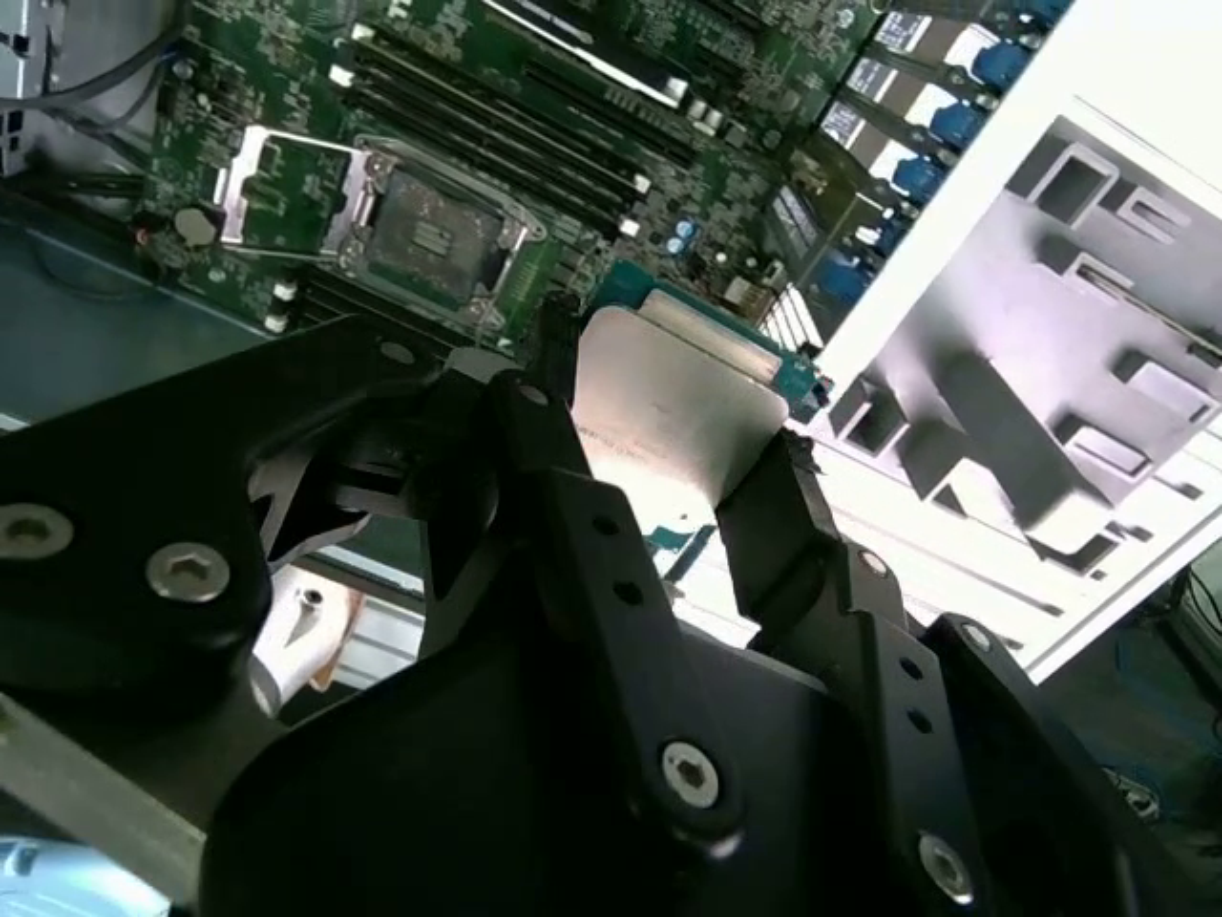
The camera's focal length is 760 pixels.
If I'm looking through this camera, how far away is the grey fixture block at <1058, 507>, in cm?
31.7 cm

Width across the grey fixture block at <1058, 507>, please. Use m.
0.031 m

